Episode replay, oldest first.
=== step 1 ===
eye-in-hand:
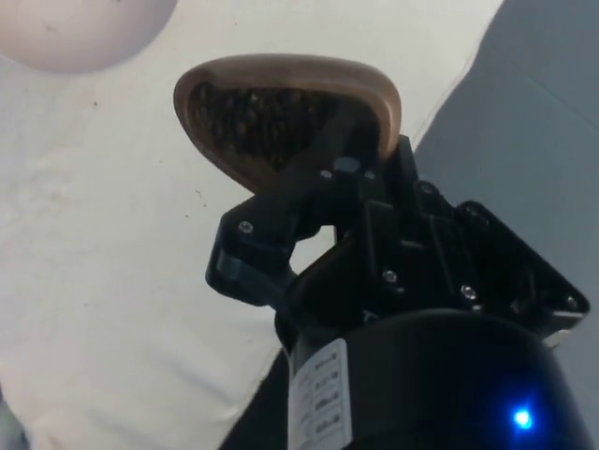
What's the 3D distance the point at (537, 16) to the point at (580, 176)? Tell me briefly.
~0.316 m

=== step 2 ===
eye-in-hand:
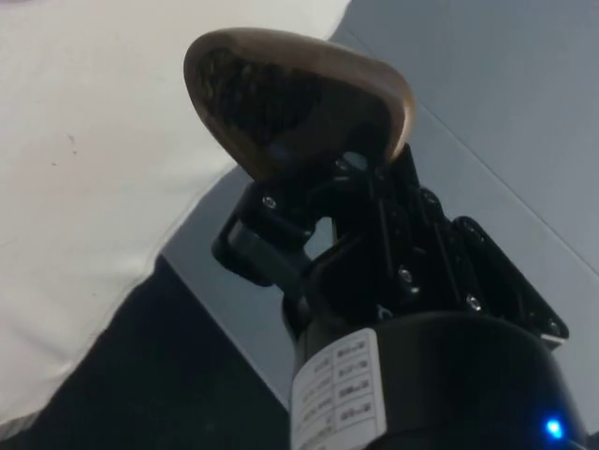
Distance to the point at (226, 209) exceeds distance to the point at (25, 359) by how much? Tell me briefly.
0.589 m behind.

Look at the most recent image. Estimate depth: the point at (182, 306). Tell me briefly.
1.401 m, roughly.

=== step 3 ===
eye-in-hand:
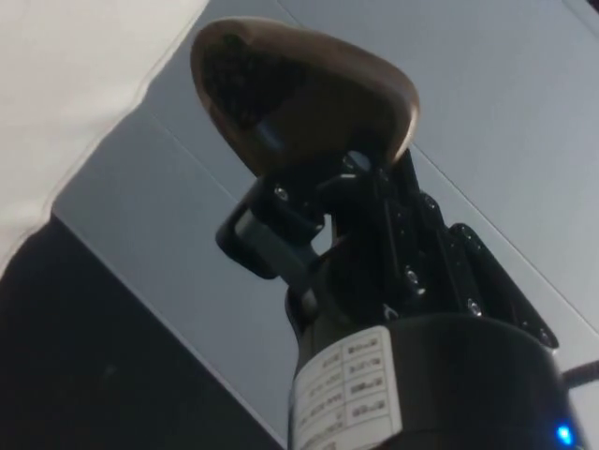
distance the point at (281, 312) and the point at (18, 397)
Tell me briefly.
About 0.583 m.

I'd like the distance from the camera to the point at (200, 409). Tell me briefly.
Depth: 1.382 m.

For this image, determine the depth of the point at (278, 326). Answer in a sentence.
Its depth is about 1.355 m.

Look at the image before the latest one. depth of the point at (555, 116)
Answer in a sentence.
It's roughly 1.064 m from the lens.

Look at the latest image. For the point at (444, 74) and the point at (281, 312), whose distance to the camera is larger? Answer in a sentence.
That's the point at (281, 312).

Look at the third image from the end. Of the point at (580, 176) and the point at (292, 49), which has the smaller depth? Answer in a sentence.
The nearer one is the point at (292, 49).

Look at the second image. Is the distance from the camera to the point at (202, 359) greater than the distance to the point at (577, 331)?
Yes.

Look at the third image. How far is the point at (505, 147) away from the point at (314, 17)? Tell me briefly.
Estimated: 0.465 m.

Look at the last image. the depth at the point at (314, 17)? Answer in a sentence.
The camera is 1.153 m from the point at (314, 17).

